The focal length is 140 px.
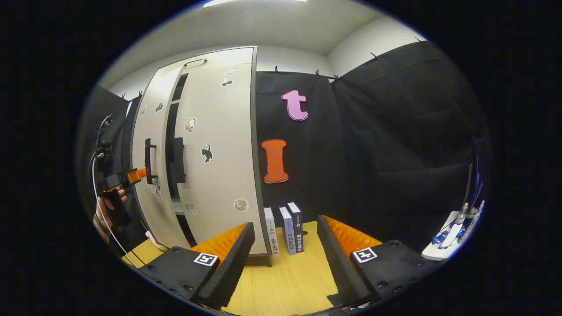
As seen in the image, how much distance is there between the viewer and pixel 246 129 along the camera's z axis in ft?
1.290

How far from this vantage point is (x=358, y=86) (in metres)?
0.852

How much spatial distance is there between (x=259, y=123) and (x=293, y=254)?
89.6 cm

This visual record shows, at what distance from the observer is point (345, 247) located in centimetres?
7.7

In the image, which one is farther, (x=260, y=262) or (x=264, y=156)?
(x=264, y=156)

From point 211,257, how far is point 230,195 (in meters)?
0.330

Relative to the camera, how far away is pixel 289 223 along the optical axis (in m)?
0.548

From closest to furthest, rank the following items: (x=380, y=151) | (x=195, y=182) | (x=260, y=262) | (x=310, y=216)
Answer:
(x=195, y=182), (x=260, y=262), (x=380, y=151), (x=310, y=216)

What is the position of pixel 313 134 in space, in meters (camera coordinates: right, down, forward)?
(0.227, -0.224, 0.977)

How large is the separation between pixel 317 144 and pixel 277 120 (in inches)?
13.46

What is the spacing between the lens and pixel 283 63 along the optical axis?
1.174m

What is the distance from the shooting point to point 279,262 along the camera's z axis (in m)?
0.489

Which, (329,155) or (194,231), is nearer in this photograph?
(194,231)

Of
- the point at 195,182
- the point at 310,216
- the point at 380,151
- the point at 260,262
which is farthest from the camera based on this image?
the point at 310,216

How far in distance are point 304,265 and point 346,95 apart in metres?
1.369

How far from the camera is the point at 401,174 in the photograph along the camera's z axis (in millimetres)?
627

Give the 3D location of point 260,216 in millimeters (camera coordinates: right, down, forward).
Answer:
(-65, 191, 389)

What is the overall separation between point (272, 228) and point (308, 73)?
4.481ft

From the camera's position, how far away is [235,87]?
15.36 inches

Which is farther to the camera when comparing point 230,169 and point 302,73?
point 302,73

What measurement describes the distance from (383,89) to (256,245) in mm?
1224

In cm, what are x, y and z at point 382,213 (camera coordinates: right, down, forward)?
(69.4, 40.6, 71.5)

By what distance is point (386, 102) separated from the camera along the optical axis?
66.2 cm
